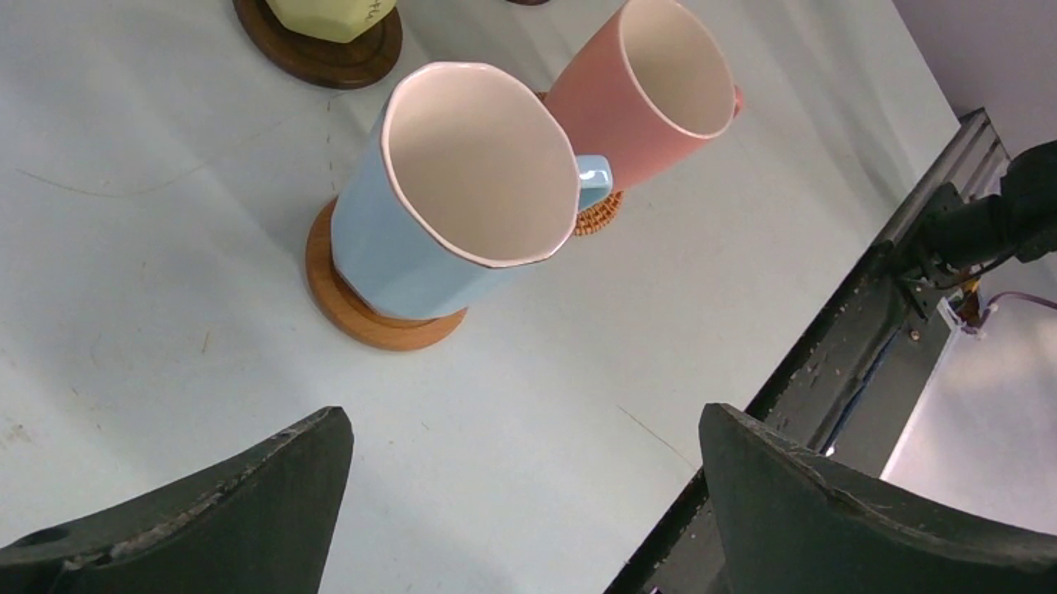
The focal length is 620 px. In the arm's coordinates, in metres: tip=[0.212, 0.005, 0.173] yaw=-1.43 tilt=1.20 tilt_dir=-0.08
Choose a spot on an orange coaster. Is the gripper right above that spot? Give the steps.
Orange coaster: at (387, 333)
Spot straight below the gripper: (350, 469)
Offset right in the image ~ 0.012 m
Offset up in the image ~ 0.067 m
Image right, in the arm's axes = (cos(yaw), sin(yaw)) = (cos(-1.43), sin(-1.43)) = (0.140, -0.990)
Image up, in the arm's axes = (-sin(yaw), cos(yaw)) = (0.990, 0.140)
Move = offset right * image right + offset up * image up = 0.012 * (0.140, -0.990) + 0.067 * (0.990, 0.140) = (0.068, -0.002) m
Target = tip + move = (0.212, 0.005) + (0.068, -0.002) = (0.280, 0.003) m
Distance to move = sqrt(0.068**2 + (-0.002)**2) = 0.068 m
Lined up (within 0.02 m)? 0.068 >= 0.02, so no
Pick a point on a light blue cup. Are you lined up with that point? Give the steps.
Light blue cup: at (472, 185)
Spot straight below the gripper: (350, 469)
Offset right in the image ~ 0.024 m
Offset up in the image ~ 0.116 m
Image right, in the arm's axes = (cos(yaw), sin(yaw)) = (cos(-1.43), sin(-1.43)) = (0.140, -0.990)
Image up, in the arm's axes = (-sin(yaw), cos(yaw)) = (0.990, 0.140)
Move = offset right * image right + offset up * image up = 0.024 * (0.140, -0.990) + 0.116 * (0.990, 0.140) = (0.118, -0.008) m
Target = tip + move = (0.212, 0.005) + (0.118, -0.008) = (0.330, -0.003) m
Distance to move = sqrt(0.118**2 + (-0.008)**2) = 0.118 m
Lined up (within 0.02 m)? 0.118 >= 0.02, so no
